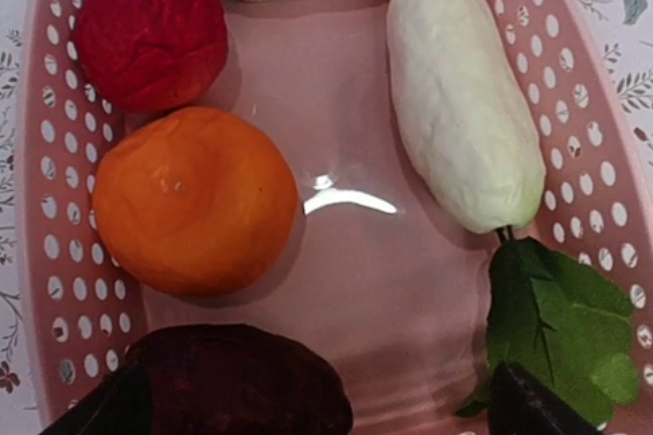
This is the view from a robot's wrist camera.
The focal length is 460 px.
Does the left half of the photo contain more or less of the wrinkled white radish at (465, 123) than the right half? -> less
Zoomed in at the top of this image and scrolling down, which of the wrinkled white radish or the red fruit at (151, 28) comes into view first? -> the red fruit
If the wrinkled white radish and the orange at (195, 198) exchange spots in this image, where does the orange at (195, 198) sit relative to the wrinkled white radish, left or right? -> right
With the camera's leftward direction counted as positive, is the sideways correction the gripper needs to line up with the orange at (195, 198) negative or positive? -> positive
